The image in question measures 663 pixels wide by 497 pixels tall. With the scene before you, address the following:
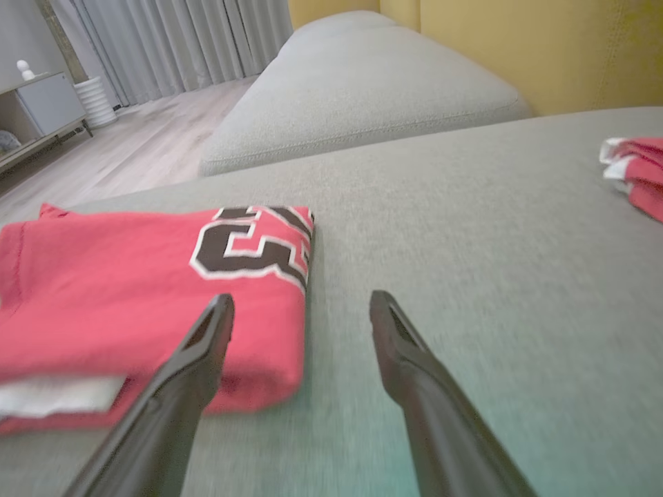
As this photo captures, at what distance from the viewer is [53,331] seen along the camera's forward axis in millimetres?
148

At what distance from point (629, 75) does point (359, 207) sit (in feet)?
1.420

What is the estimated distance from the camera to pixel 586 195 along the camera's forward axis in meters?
0.227

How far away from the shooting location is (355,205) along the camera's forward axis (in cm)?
25.4

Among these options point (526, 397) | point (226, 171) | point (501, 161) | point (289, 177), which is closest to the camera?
point (526, 397)

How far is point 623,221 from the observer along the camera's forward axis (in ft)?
0.665

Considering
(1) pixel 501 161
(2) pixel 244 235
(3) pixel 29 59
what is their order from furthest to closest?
(3) pixel 29 59 → (1) pixel 501 161 → (2) pixel 244 235

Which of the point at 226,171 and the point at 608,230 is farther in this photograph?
the point at 226,171

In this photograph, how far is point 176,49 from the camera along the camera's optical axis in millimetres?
3161

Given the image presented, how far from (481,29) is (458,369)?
83.8 centimetres

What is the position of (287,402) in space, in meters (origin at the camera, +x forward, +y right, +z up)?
(0.139, -0.019, -0.066)

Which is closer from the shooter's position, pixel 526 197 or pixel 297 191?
pixel 526 197

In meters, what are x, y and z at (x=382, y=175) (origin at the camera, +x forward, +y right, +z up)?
(0.291, 0.041, 0.059)

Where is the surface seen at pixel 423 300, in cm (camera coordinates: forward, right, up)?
(17.3, 4.6, -2.6)

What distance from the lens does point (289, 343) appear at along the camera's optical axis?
0.132 meters

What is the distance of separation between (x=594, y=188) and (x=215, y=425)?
0.861ft

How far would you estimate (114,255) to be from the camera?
0.588 feet

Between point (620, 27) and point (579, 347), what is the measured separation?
0.474 metres

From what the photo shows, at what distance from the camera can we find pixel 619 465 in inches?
4.39

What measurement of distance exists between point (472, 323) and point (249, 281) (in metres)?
0.104

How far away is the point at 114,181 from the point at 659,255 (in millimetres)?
1907

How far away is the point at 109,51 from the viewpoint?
10.301ft

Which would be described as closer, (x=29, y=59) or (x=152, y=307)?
(x=152, y=307)
